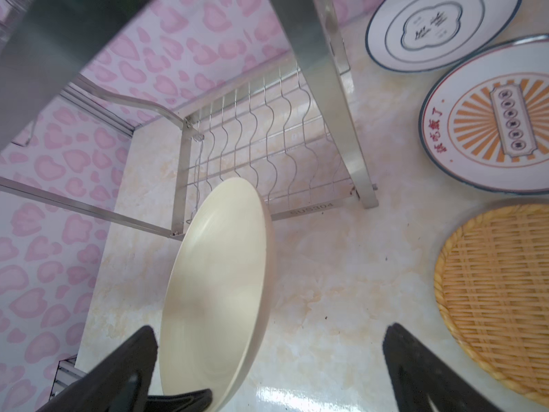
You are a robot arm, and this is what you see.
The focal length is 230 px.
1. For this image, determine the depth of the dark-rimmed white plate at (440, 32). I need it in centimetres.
37.7cm.
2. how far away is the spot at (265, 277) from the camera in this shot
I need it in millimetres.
154mm.
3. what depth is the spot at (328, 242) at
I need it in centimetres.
37.3cm.
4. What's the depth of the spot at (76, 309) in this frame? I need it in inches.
27.1in.
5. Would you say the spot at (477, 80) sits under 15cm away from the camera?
Nope.
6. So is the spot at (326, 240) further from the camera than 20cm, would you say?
Yep.
